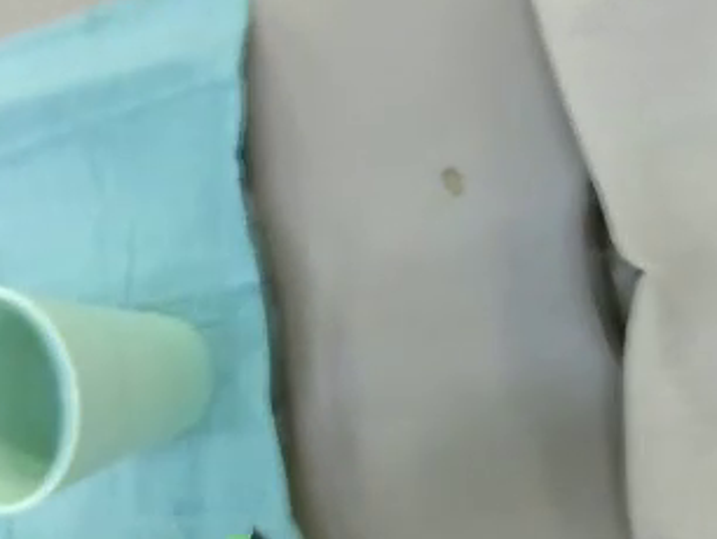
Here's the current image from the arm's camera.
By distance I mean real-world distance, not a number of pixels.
The distance from the point at x=43, y=83 to the point at x=568, y=92 is 28 centimeters.
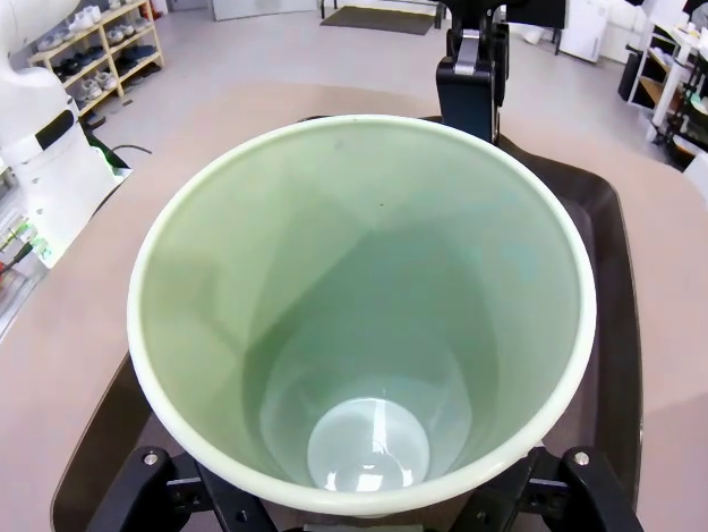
The distance from the point at x=213, y=81 to the point at x=177, y=243 is 274 centimeters.
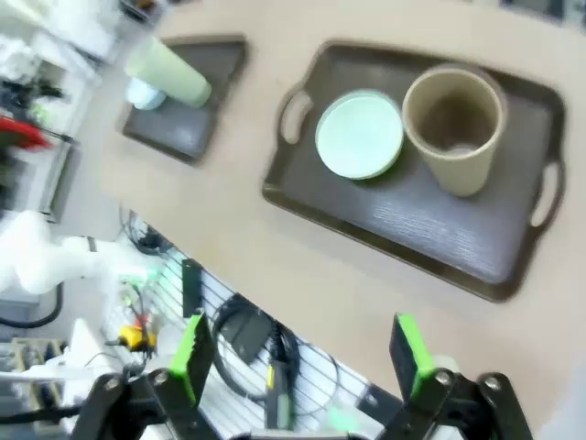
The distance from the point at x=35, y=181 to the point at x=492, y=115 is 441 centimeters.
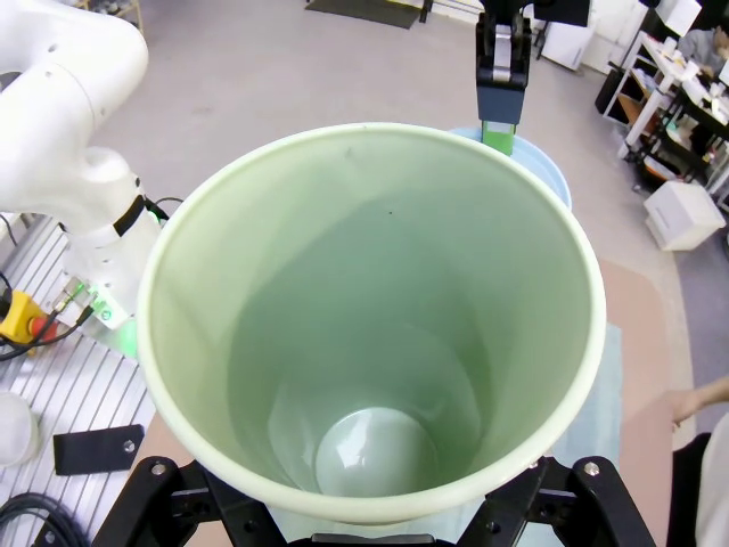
The distance from the point at x=173, y=368 to the point at x=193, y=233 is 4 centimeters.
